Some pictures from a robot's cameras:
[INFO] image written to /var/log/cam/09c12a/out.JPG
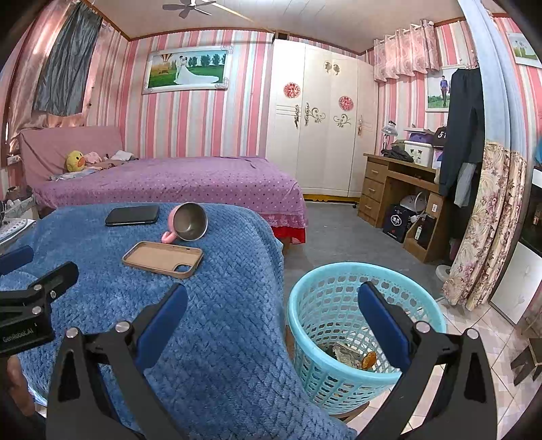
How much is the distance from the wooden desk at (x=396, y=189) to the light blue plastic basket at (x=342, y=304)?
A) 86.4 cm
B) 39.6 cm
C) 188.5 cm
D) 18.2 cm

C

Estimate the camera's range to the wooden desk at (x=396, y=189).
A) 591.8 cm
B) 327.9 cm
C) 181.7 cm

C

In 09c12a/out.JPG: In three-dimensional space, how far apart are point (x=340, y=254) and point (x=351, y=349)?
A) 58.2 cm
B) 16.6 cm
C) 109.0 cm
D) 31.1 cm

C

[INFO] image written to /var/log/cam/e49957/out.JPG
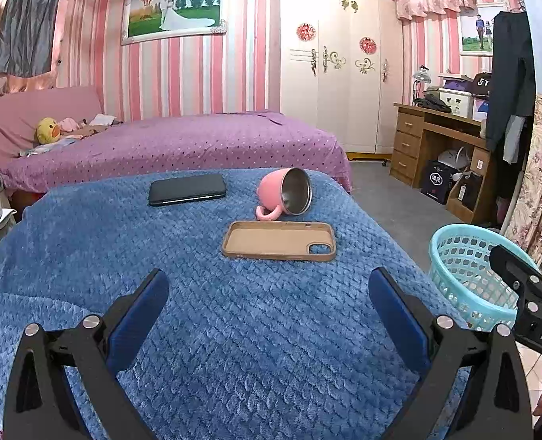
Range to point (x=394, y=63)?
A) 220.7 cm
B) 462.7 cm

A

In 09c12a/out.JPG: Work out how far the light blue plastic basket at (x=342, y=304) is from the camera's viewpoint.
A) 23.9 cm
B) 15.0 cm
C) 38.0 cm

C

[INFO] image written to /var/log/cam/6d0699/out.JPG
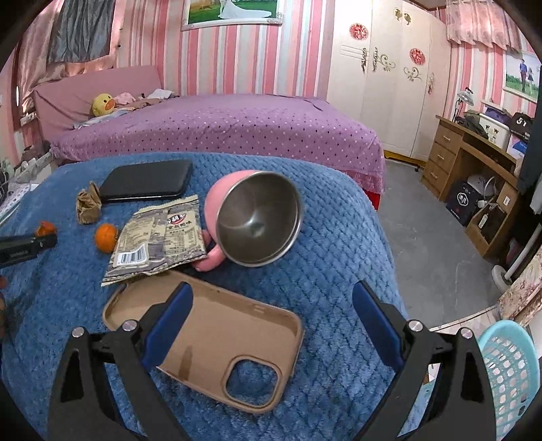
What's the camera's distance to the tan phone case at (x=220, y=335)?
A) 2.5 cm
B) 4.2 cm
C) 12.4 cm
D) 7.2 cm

C

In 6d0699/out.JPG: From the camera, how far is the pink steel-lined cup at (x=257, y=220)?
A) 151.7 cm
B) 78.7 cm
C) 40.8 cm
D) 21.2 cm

D

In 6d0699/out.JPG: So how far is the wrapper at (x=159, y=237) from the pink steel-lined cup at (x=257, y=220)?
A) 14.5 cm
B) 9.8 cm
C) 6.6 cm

B

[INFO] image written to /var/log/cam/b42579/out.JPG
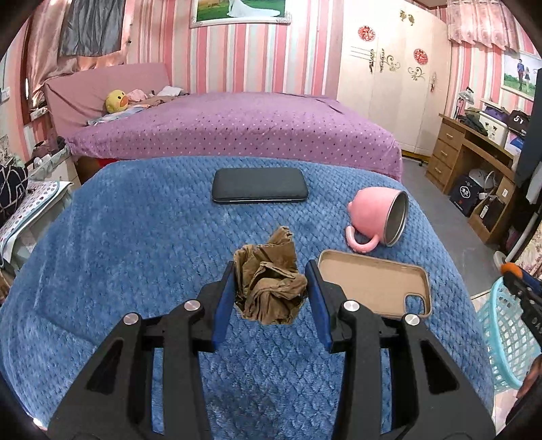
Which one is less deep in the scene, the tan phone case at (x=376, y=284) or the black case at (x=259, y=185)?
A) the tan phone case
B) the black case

A

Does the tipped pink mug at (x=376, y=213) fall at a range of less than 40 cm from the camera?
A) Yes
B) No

A

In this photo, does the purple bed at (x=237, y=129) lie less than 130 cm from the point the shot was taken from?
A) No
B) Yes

B

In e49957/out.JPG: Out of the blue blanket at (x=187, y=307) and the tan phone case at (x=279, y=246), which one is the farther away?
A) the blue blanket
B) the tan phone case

B

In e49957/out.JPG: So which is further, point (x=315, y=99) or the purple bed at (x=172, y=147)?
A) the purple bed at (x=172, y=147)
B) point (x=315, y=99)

B

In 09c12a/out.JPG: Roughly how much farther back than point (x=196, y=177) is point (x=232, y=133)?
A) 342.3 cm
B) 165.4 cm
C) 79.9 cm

B

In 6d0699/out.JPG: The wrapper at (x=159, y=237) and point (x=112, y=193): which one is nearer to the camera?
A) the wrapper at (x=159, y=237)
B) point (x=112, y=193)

A

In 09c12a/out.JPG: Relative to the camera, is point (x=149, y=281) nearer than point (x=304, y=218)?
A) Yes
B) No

A

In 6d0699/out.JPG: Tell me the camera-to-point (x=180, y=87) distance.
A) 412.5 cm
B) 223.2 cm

B

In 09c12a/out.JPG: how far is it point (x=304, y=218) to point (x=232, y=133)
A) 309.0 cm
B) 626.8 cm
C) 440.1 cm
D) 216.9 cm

D

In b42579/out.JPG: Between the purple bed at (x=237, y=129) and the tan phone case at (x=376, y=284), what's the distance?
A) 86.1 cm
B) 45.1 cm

A

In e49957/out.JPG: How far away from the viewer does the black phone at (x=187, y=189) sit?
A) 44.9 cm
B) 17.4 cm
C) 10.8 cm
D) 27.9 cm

A

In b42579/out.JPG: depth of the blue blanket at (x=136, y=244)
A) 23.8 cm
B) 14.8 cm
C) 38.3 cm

A

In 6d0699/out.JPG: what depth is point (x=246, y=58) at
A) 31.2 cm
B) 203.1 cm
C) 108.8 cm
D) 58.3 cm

B

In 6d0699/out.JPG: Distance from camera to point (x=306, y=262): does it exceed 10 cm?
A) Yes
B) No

A

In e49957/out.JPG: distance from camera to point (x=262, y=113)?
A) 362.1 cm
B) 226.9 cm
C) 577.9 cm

B

